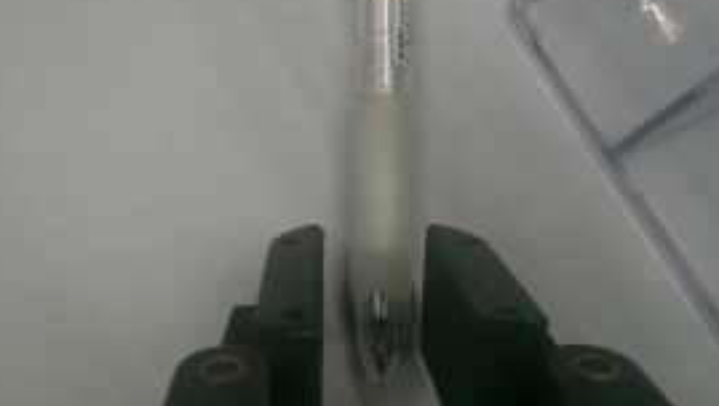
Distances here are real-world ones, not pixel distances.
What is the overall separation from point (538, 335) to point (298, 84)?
77mm

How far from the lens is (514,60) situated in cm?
13.4

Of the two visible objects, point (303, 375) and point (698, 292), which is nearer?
point (303, 375)

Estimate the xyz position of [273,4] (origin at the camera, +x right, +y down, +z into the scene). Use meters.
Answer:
(-0.019, -0.044, 0.131)

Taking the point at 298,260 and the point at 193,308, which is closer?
the point at 298,260

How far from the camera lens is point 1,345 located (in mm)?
103

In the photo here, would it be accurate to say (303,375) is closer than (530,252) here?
Yes

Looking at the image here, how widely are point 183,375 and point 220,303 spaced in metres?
0.05

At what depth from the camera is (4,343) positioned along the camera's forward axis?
10.3 centimetres

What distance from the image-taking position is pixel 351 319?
11.2 cm

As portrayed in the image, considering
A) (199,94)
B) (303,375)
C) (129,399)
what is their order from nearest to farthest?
(303,375) < (129,399) < (199,94)

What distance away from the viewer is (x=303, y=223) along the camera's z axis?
0.384 ft

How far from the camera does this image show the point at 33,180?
0.11 m

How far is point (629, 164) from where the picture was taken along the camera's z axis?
128 millimetres

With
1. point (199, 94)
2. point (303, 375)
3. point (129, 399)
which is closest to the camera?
point (303, 375)

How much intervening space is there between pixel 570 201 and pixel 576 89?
0.03 meters

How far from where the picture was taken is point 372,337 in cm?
10.6

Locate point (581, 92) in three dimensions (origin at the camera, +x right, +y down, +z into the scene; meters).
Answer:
(0.048, -0.024, 0.133)

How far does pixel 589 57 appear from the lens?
0.446 ft

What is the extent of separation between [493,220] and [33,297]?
9.2cm

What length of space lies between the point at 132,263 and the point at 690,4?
13.8cm

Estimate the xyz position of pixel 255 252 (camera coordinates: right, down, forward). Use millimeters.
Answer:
(-21, 10, 114)

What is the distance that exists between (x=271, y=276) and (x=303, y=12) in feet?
0.24
